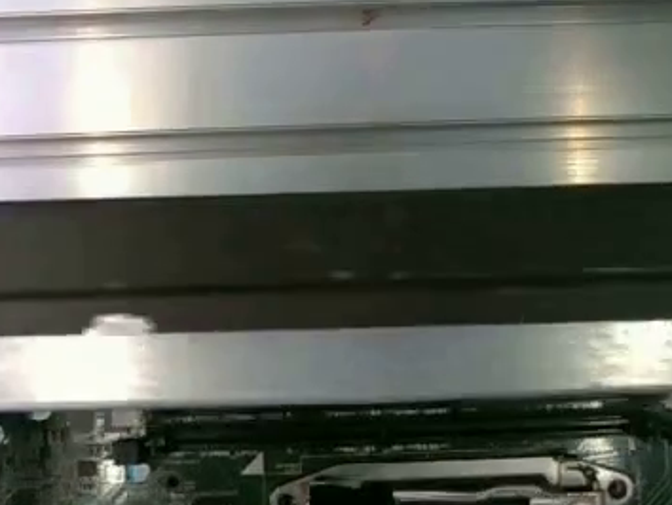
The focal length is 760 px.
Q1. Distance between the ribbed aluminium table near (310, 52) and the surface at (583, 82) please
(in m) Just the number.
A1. 0.090

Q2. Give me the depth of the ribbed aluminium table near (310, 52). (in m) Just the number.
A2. 0.242

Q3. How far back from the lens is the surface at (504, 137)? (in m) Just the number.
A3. 0.245

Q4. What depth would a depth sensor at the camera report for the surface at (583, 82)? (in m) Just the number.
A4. 0.247

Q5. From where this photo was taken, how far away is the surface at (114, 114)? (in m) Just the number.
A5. 0.237

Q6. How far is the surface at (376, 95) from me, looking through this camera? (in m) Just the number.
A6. 0.243

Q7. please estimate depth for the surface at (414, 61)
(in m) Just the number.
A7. 0.244

